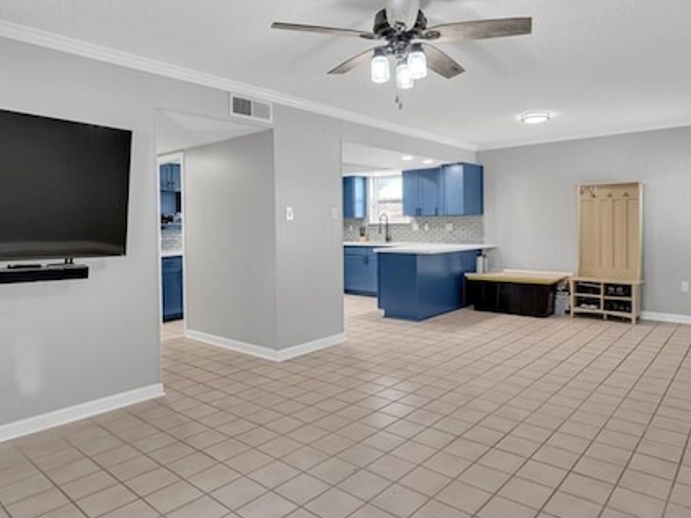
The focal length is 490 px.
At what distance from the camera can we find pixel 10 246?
3.06 meters

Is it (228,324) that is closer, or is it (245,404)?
(245,404)

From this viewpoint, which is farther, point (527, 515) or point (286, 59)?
point (286, 59)

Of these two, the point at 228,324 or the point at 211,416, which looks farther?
the point at 228,324

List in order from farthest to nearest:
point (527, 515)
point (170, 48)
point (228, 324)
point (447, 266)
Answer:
1. point (447, 266)
2. point (228, 324)
3. point (170, 48)
4. point (527, 515)

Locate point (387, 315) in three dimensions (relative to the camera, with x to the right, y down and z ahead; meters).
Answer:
(0.57, 0.74, 6.67)

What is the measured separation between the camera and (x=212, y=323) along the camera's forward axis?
540cm

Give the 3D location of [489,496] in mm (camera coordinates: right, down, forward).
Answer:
(681, 1107, 2347)

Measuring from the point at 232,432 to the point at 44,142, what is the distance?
2.13 metres

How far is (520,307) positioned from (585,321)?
2.67 ft

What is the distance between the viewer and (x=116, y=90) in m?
3.52

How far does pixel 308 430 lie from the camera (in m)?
3.16

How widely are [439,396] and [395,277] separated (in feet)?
9.70

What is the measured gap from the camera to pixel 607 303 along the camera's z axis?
6159 mm

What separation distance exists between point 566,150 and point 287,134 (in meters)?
4.11

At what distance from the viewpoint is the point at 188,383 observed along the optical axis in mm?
4153

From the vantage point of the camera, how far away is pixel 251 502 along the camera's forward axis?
94.3 inches

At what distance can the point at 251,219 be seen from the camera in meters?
4.78

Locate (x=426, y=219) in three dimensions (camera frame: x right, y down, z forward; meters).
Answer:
(1.38, -0.69, 8.31)

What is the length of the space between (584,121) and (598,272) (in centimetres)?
200

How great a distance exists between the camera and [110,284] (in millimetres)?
3575

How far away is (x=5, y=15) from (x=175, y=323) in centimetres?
434

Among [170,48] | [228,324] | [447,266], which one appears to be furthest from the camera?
[447,266]
